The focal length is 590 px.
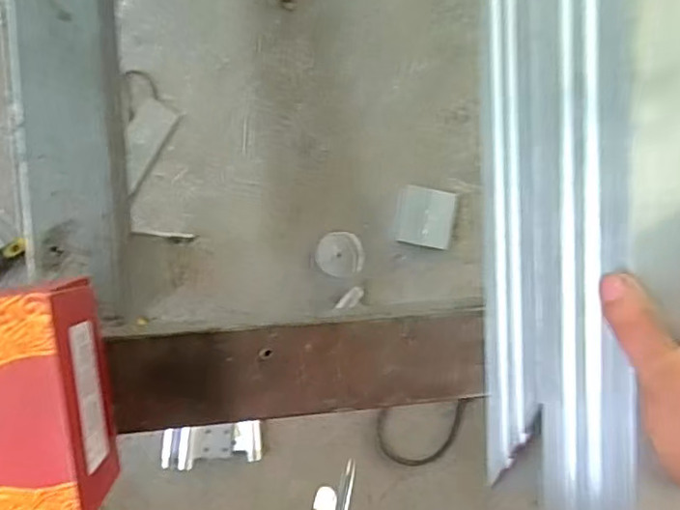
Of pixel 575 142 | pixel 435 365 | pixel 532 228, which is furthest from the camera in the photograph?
pixel 435 365

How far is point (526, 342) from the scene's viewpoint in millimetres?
424

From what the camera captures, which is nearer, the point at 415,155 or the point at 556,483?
the point at 556,483

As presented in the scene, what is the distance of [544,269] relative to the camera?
0.398 m

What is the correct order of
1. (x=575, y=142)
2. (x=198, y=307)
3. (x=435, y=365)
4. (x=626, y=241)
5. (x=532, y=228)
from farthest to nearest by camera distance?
1. (x=198, y=307)
2. (x=435, y=365)
3. (x=532, y=228)
4. (x=575, y=142)
5. (x=626, y=241)

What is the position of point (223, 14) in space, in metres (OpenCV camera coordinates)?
(-0.176, -0.363, 0.896)

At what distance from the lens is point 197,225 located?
890 millimetres

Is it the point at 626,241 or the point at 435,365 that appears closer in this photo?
the point at 626,241

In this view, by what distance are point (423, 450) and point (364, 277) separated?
0.292 m

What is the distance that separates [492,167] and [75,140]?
36.6cm

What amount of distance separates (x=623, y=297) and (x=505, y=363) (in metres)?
0.177

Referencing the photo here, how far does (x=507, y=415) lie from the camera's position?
46.0 centimetres

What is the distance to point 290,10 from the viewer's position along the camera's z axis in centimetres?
89.9

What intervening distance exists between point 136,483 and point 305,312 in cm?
35.3

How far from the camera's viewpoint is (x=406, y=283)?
3.038 feet

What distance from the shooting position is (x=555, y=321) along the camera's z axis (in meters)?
0.385

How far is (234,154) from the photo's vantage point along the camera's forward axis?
90.2 centimetres

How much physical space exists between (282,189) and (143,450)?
1.439 feet

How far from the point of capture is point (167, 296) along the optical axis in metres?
0.862

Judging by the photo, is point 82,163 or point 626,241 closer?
point 626,241

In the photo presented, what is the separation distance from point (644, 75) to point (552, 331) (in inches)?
6.59

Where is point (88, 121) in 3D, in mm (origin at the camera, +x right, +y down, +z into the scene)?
(-228, -121, 537)

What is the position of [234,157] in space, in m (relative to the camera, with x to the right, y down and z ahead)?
(-0.161, -0.147, 0.901)
